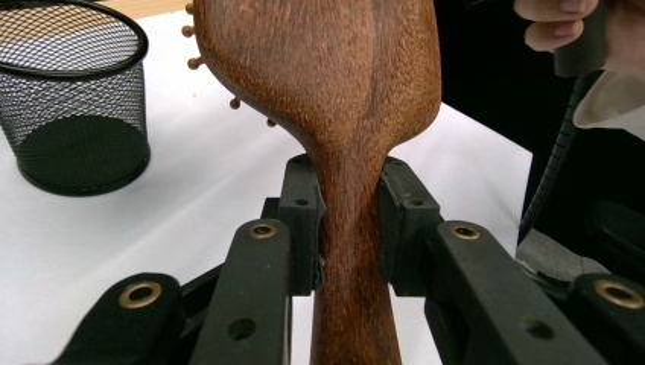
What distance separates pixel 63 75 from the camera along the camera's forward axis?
0.537 ft

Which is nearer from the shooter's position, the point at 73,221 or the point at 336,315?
the point at 336,315

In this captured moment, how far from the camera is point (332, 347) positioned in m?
0.08

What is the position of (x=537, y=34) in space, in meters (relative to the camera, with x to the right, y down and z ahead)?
(0.130, -0.090, 0.197)

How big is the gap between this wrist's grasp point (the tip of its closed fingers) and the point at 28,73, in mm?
167

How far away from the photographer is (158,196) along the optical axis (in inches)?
9.69

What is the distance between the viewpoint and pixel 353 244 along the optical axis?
3.48 inches

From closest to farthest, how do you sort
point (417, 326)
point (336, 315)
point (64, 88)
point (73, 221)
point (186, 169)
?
point (336, 315)
point (64, 88)
point (73, 221)
point (417, 326)
point (186, 169)

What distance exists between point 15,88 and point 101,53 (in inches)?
2.63

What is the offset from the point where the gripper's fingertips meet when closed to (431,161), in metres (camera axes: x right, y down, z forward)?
(0.118, -0.027, 0.278)

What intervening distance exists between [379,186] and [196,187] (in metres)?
0.20

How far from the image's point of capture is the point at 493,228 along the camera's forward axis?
0.34 metres

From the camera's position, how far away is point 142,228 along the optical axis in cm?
22.5

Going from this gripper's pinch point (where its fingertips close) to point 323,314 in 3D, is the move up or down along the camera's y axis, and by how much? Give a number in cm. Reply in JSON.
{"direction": "down", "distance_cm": 3.1}

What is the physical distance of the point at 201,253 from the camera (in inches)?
8.96

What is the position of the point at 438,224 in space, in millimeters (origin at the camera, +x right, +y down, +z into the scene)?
(27, 10, 78)

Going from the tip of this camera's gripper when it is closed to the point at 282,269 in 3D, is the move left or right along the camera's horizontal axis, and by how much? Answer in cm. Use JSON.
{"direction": "left", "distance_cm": 1.7}

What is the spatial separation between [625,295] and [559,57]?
0.637 ft

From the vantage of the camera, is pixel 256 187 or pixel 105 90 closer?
pixel 105 90

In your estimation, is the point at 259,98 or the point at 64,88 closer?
the point at 259,98

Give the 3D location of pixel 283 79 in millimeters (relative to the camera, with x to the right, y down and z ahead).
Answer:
(-11, -28, 91)

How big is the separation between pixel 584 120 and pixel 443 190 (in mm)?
141

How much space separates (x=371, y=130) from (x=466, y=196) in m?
0.31

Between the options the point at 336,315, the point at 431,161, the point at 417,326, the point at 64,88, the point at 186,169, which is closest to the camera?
the point at 336,315

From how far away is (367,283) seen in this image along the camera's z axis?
8.2cm

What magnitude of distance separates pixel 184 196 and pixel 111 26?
0.12 metres

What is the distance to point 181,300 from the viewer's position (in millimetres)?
61
